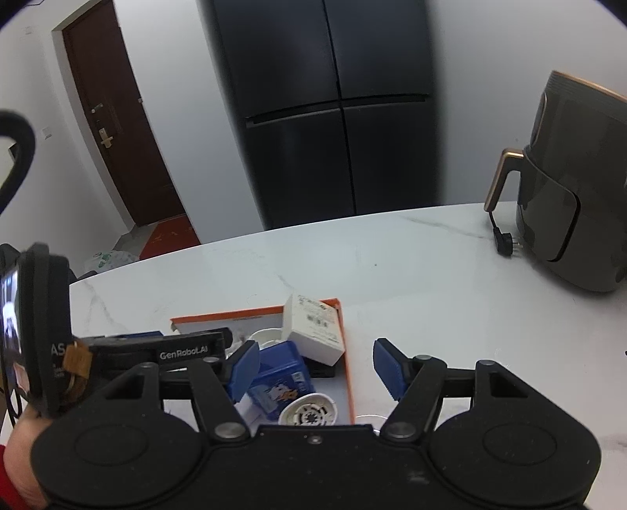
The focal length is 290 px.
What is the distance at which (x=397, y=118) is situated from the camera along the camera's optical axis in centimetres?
107.4

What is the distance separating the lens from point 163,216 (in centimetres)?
228.4

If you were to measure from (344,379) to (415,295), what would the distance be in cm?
15.6

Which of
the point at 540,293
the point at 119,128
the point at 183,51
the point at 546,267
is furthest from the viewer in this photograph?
the point at 119,128

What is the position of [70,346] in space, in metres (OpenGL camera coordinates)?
(-0.131, -0.038, -0.112)

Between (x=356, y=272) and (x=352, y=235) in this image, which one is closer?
(x=356, y=272)

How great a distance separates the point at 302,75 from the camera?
0.953 metres

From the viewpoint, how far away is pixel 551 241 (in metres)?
0.319

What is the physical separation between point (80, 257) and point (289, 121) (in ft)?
5.890

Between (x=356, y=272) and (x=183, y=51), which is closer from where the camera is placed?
(x=356, y=272)

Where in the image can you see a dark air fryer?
(568, 204)

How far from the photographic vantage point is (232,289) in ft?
1.499

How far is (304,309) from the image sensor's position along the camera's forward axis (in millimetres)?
305

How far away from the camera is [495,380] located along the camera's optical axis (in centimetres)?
7.6

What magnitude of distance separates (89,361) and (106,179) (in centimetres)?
254.6

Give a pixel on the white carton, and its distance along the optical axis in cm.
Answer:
(316, 326), 29.1 cm

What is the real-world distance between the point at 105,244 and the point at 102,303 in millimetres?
1979

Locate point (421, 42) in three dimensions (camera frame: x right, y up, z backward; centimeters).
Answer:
(42.8, 94.3, -84.5)

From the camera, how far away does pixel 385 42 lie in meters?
0.857
